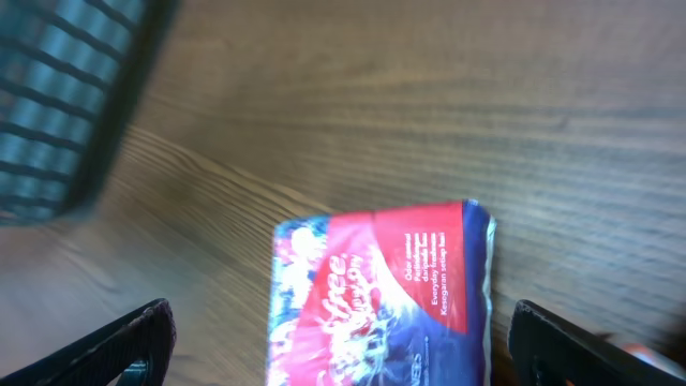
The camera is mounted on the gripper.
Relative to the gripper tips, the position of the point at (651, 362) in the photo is lower.
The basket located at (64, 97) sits 394 millimetres from the gripper's fingertips.
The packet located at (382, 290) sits 84 millimetres from the gripper's fingertips.
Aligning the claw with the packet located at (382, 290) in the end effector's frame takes 21 millimetres right and 46 millimetres down.
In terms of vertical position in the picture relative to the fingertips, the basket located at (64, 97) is further up.
